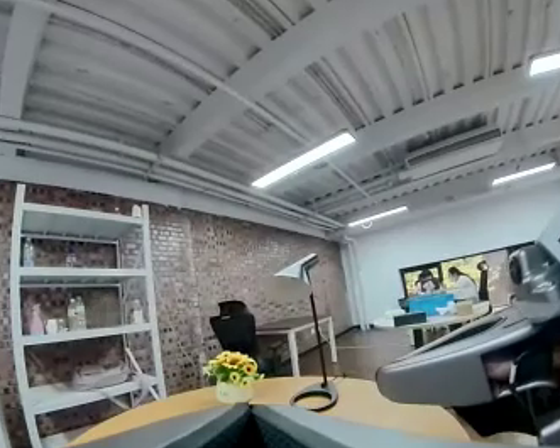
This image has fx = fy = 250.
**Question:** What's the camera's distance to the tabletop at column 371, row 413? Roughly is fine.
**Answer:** 56 cm

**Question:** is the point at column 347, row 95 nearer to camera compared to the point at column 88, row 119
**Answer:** no

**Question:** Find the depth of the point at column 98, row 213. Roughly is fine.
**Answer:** 164 cm

